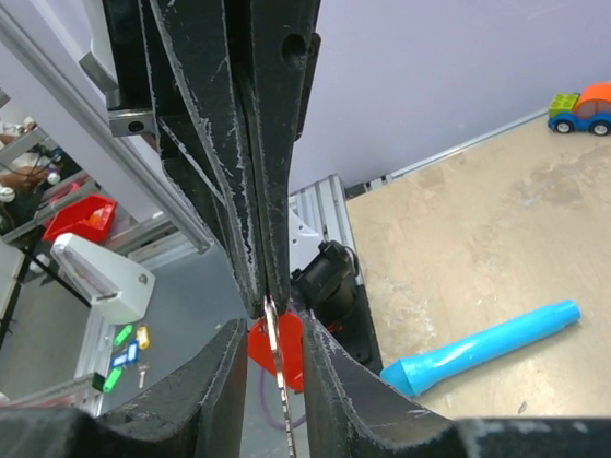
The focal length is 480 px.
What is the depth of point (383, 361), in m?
0.637
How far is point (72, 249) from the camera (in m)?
0.826
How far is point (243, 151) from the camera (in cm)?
14.1
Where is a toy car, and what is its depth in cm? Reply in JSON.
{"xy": [589, 112], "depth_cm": 66.7}
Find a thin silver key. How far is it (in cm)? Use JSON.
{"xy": [271, 319], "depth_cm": 15.4}
